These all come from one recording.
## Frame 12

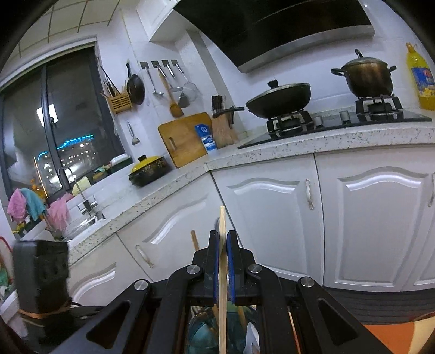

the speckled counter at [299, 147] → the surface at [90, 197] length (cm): 99.6
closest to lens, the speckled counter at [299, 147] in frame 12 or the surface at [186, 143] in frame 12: speckled counter at [299, 147] in frame 12
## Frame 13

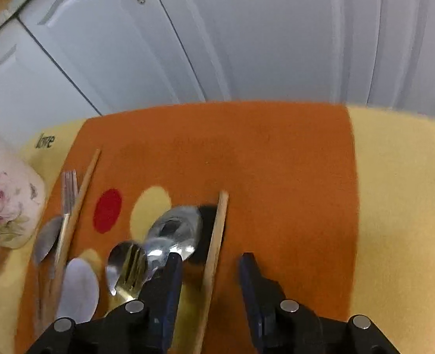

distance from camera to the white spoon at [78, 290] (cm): 13.0
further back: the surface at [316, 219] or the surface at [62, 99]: surface at [62, 99]
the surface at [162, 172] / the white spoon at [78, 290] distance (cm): 10.4
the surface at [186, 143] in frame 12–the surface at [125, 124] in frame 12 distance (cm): 47.4
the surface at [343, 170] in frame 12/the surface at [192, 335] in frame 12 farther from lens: surface at [343, 170] in frame 12
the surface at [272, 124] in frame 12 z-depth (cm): 74.3
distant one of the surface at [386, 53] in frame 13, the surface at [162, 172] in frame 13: surface at [386, 53] in frame 13
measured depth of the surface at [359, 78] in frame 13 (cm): 45.7
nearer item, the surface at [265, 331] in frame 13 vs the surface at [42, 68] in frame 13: surface at [265, 331] in frame 13
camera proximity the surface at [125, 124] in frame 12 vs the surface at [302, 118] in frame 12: surface at [302, 118] in frame 12
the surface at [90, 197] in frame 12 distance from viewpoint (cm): 72.9
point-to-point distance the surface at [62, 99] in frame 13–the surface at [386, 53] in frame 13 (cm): 92.8
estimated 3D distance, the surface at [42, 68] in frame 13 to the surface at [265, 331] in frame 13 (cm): 86.1
